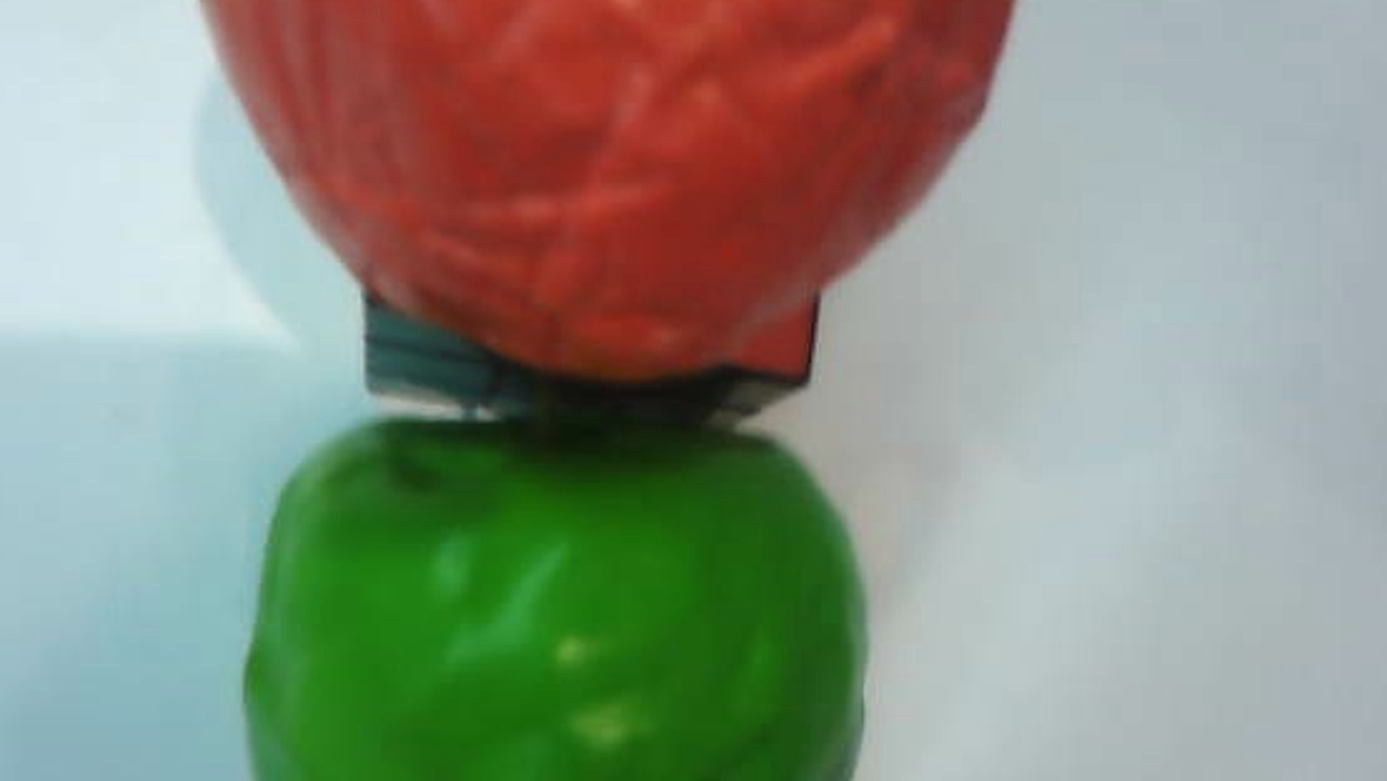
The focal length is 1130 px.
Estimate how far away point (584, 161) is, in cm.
8.1
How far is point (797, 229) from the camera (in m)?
0.087
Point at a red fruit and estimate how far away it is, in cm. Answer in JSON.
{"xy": [594, 133], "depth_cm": 7.9}
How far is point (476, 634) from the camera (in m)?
0.114
